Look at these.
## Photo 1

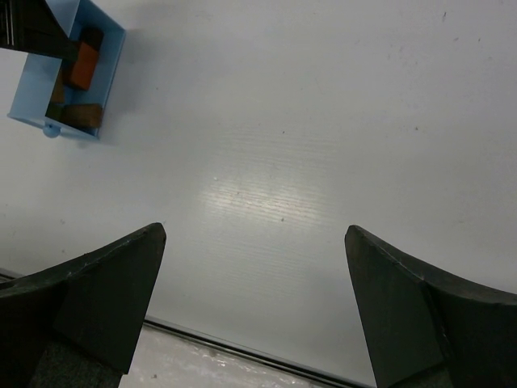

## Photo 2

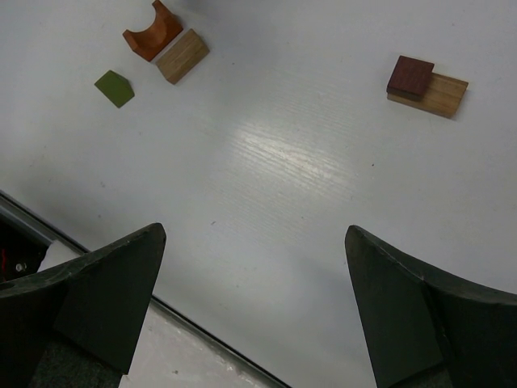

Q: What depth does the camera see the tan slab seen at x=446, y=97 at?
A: 274 mm
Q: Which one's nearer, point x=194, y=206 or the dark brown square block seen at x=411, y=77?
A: the dark brown square block seen at x=411, y=77
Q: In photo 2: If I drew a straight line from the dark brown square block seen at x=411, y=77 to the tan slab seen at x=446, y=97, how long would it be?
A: 36 mm
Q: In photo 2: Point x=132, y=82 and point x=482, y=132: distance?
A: 387 mm
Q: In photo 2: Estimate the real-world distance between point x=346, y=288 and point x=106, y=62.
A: 403 mm
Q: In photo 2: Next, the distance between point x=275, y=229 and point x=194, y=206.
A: 98 mm
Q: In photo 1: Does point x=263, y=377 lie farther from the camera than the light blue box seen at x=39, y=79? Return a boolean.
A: false
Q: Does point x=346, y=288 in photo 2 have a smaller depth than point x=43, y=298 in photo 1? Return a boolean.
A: false
